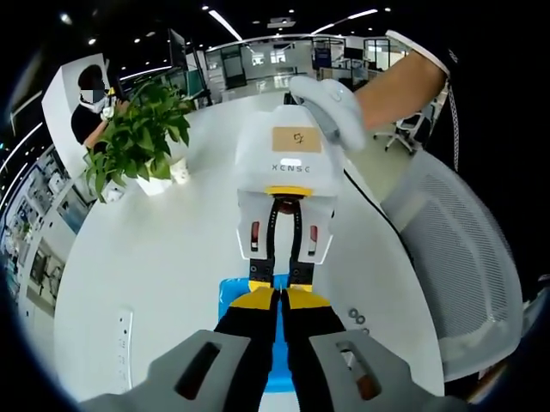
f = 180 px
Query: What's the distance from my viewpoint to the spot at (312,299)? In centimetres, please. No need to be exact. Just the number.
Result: 9
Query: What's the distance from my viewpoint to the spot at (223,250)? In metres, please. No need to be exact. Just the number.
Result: 0.34
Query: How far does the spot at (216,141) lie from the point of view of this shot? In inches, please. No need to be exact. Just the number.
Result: 28
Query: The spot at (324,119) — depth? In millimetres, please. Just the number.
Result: 93
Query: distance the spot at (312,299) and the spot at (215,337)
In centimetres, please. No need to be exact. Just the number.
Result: 6
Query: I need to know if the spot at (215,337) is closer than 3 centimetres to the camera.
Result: No
